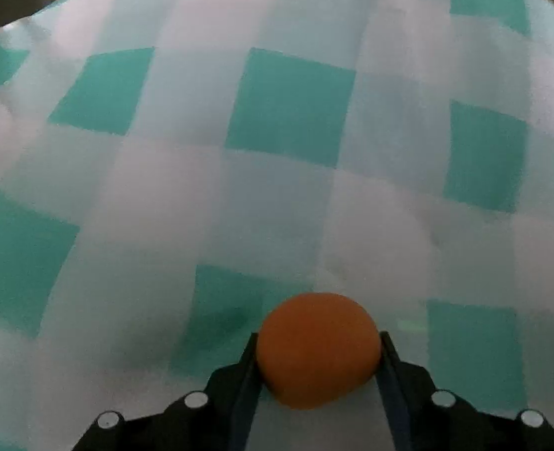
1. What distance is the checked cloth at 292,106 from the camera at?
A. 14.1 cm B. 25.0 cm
A.
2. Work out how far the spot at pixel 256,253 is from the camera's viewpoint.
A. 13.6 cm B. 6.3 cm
A.
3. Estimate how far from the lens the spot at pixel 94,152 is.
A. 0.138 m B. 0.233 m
A.
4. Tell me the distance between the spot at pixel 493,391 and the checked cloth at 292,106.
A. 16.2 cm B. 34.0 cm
A.
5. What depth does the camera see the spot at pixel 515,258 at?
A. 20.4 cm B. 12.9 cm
B.
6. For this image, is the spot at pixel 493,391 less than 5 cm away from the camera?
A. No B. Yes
A.
